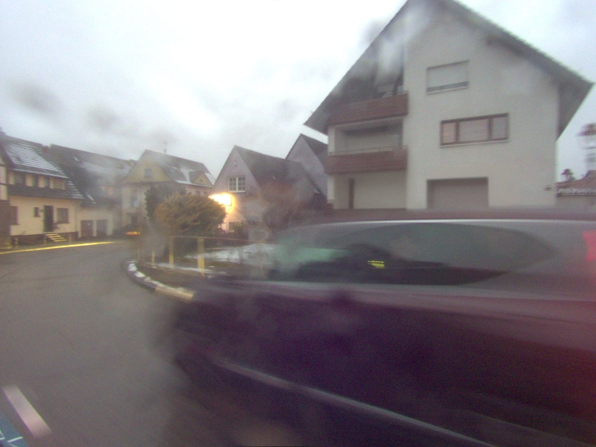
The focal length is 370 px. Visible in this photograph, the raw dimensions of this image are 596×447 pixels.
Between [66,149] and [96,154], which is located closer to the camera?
[66,149]

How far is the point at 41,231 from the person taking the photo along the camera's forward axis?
3040cm

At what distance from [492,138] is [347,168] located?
7161 millimetres

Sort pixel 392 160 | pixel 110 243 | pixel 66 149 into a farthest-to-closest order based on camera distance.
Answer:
1. pixel 66 149
2. pixel 110 243
3. pixel 392 160

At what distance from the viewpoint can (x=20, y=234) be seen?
2820 cm

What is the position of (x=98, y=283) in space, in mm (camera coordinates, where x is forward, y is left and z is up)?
(10746, 5913, -1730)

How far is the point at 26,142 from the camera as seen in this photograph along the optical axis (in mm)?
33369

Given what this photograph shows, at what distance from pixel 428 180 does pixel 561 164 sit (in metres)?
5.52

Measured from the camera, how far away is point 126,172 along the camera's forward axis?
5215 cm

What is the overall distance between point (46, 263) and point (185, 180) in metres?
33.5

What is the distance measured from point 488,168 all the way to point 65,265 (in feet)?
64.8

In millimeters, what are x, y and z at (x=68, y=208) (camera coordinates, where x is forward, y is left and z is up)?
(33766, 21462, 1386)

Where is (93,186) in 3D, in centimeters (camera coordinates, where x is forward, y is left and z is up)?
(4038, 2287, 398)

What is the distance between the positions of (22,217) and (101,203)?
10.6m

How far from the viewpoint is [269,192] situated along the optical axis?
64.5ft

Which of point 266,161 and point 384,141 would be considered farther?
point 266,161

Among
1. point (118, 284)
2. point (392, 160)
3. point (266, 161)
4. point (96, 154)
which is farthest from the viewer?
point (96, 154)

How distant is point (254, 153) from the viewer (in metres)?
29.7

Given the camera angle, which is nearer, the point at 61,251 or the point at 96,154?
the point at 61,251

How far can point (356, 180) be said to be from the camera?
894 inches

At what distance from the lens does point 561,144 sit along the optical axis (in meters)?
16.8

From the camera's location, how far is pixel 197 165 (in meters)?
56.7

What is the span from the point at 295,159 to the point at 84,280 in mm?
27680
